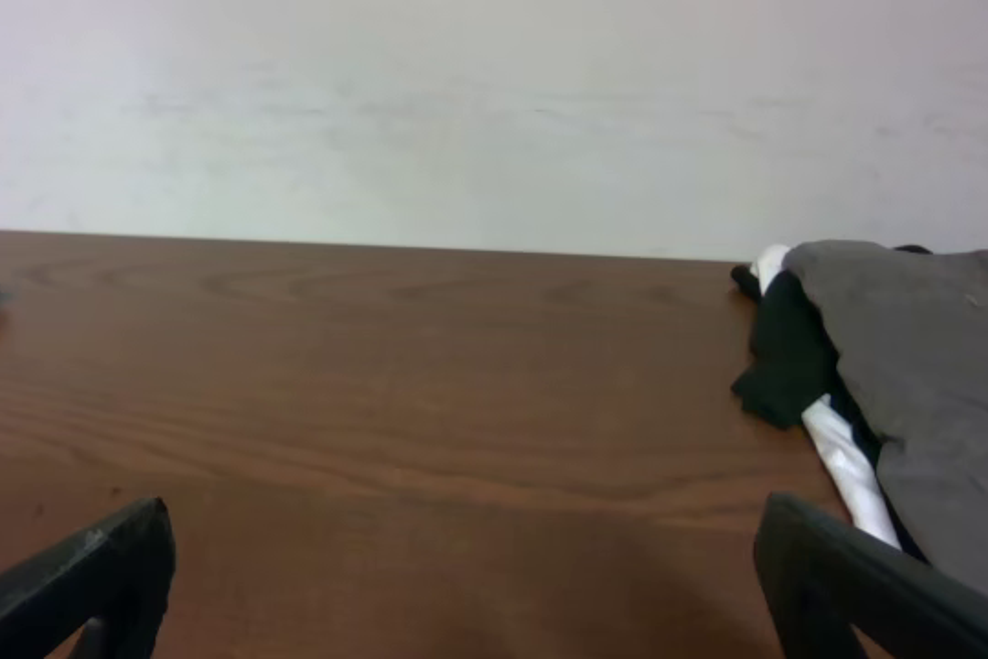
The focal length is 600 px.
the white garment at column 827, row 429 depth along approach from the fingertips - 22.3 cm
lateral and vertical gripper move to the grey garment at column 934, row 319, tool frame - 30.6 cm right and 8.3 cm down
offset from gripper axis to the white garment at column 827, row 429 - 21.7 cm right and 12.9 cm down
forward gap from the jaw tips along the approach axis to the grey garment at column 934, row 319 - 27.9 cm
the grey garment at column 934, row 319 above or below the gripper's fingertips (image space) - above
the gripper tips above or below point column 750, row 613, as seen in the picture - above
